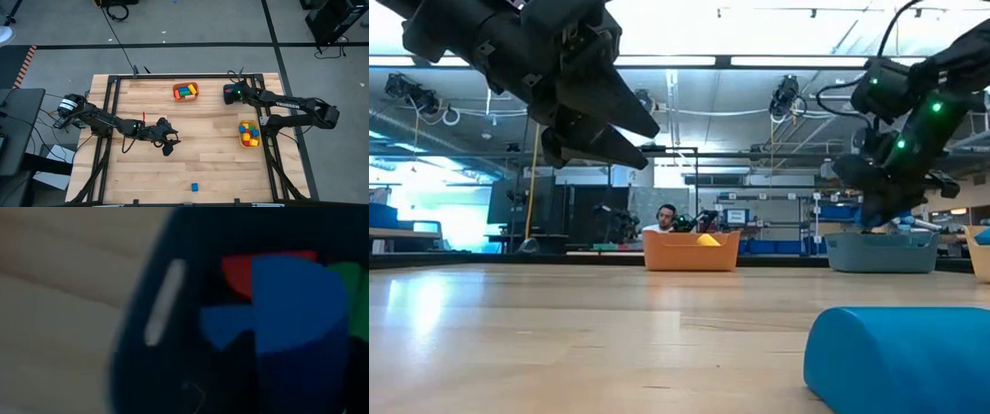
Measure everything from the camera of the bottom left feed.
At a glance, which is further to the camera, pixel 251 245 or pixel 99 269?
pixel 99 269

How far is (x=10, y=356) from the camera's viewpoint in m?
0.212

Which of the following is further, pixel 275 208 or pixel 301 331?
pixel 275 208

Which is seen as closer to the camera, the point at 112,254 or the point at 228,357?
the point at 228,357

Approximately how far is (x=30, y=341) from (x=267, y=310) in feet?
0.513

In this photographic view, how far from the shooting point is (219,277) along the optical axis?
167 mm

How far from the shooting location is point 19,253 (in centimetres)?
23.0

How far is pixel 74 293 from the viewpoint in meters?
0.214

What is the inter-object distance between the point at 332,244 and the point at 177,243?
6.6 centimetres

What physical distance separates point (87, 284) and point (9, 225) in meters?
0.060

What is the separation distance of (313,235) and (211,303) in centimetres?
5.1

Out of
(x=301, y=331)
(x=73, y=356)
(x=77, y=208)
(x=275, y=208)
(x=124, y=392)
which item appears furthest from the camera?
(x=77, y=208)

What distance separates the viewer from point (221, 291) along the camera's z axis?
166 millimetres

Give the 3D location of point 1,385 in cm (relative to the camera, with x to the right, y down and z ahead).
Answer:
(-8.1, 3.3, 20.8)

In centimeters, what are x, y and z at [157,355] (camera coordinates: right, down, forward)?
(-0.9, 1.5, 15.0)

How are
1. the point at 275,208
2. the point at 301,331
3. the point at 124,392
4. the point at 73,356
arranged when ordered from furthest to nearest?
the point at 73,356
the point at 275,208
the point at 124,392
the point at 301,331

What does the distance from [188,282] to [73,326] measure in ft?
0.248

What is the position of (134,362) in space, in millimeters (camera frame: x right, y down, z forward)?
(-15, 17, 139)

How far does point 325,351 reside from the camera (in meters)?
0.076

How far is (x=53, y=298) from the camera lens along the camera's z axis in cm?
21.6

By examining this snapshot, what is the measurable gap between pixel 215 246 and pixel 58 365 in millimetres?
95

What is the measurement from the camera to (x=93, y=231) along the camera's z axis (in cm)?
22.4

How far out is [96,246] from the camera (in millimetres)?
220
